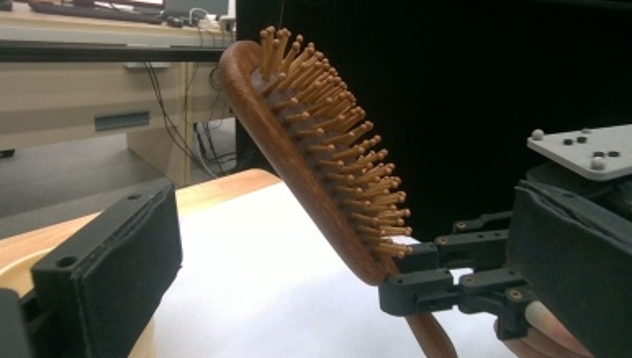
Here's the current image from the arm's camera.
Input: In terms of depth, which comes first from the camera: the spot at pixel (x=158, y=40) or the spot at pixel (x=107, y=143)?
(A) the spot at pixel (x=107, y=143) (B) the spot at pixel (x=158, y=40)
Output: B
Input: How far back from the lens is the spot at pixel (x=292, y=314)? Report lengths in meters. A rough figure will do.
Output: 0.4 m.
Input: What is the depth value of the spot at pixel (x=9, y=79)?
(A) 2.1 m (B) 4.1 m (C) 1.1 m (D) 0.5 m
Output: C
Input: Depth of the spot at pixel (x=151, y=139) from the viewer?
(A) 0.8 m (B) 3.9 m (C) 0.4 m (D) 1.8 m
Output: D
